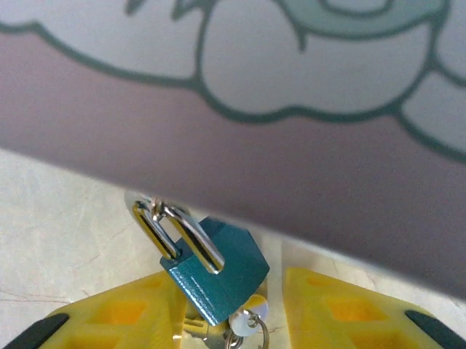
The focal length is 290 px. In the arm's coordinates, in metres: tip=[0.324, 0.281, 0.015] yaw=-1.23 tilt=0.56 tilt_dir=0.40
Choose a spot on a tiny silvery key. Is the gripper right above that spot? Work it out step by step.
Tiny silvery key: pixel (244, 325)
Spot straight below the gripper: (234, 283)
Offset right in the image ≈ 0.003 m
Offset up in the image ≈ -0.012 m
Image right, in the arm's axes = (cos(yaw), sin(yaw)) = (cos(-1.23), sin(-1.23)) = (0.334, -0.942)
Image up, in the arm's axes = (-sin(yaw), cos(yaw)) = (0.942, 0.334)
Move = offset right * image right + offset up * image up = 0.003 * (0.334, -0.942) + (-0.012) * (0.942, 0.334) = (-0.010, -0.007) m
Goal = tip + move = (0.324, 0.281) + (-0.010, -0.007) = (0.314, 0.274) m
Length of the move = sqrt((-0.010)^2 + (-0.007)^2) = 0.012 m
Lined up (within 0.02 m)? 0.012 < 0.02, so yes
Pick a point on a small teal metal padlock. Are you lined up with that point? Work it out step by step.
Small teal metal padlock: pixel (218, 273)
Spot straight below the gripper: (234, 283)
Offset right in the image ≈ -0.003 m
Offset up in the image ≈ 0.009 m
Image right, in the arm's axes = (cos(yaw), sin(yaw)) = (cos(-1.23), sin(-1.23)) = (0.334, -0.942)
Image up, in the arm's axes = (-sin(yaw), cos(yaw)) = (0.942, 0.334)
Move = offset right * image right + offset up * image up = -0.003 * (0.334, -0.942) + 0.009 * (0.942, 0.334) = (0.007, 0.006) m
Goal = tip + move = (0.324, 0.281) + (0.007, 0.006) = (0.331, 0.287) m
Length of the move = sqrt(0.007^2 + 0.006^2) = 0.009 m
Lined up (within 0.02 m)? 0.009 < 0.02, so yes
